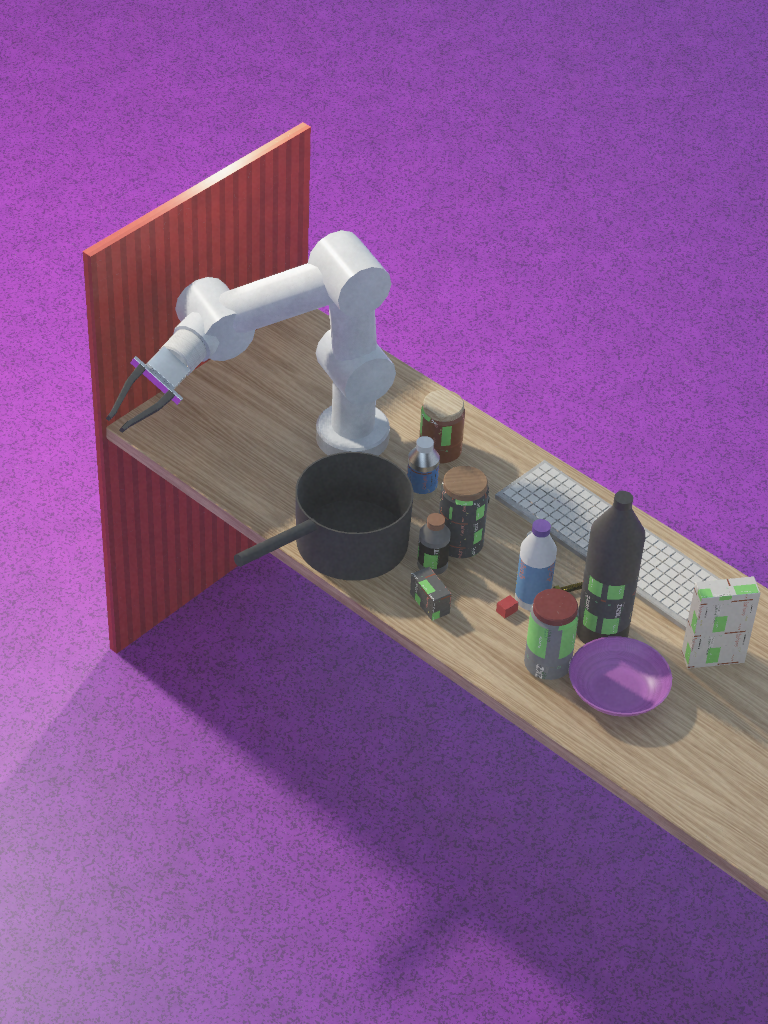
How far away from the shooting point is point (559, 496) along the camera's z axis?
3919 mm

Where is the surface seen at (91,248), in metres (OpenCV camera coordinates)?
(-0.493, -0.444, 3.753)

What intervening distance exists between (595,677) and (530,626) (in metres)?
0.151

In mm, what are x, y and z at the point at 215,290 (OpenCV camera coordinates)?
(-291, -382, 3840)

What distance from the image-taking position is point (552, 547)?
366.0 centimetres

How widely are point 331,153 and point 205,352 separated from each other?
1.982 m

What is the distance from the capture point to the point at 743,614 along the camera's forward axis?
11.769ft

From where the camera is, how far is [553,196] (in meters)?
5.584

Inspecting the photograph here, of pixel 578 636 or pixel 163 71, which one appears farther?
pixel 163 71

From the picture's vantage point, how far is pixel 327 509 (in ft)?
12.752

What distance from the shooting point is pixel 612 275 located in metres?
5.367

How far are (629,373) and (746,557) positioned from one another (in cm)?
61.6

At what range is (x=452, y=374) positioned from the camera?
508.5 centimetres

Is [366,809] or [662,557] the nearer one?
[662,557]

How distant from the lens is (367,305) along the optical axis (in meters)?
3.737

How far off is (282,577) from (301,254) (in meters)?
0.737

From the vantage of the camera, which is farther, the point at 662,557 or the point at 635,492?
the point at 635,492
